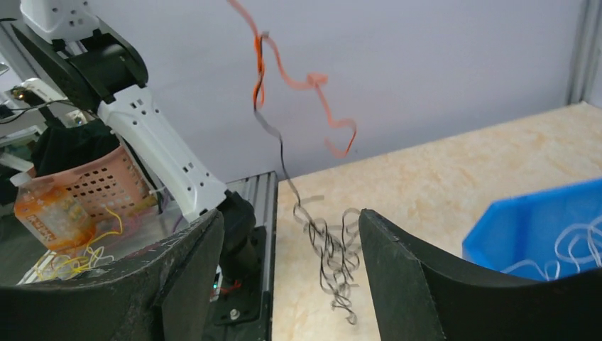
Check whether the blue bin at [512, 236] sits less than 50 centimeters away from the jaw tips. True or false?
True.
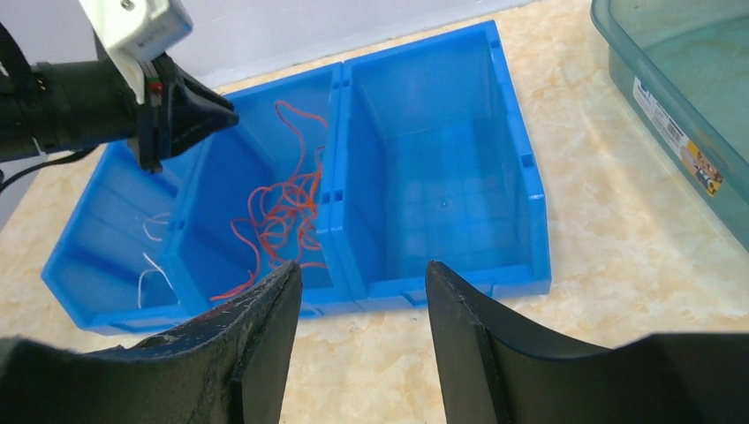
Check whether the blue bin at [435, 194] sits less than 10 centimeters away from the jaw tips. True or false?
False.
